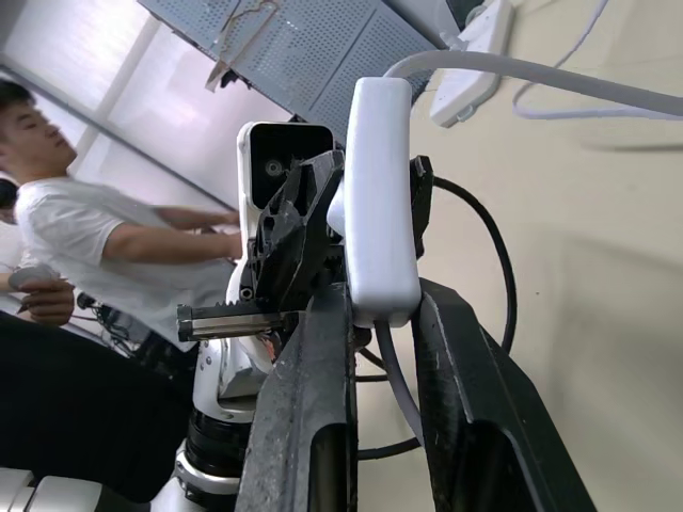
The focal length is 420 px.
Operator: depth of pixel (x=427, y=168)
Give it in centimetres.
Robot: around 11.6 centimetres
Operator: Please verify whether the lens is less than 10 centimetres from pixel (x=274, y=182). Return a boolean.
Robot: false
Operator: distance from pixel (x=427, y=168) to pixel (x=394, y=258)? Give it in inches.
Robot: around 1.7 inches
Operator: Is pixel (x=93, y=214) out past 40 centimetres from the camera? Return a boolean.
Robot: true
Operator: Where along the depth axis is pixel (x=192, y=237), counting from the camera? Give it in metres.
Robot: around 1.036 metres
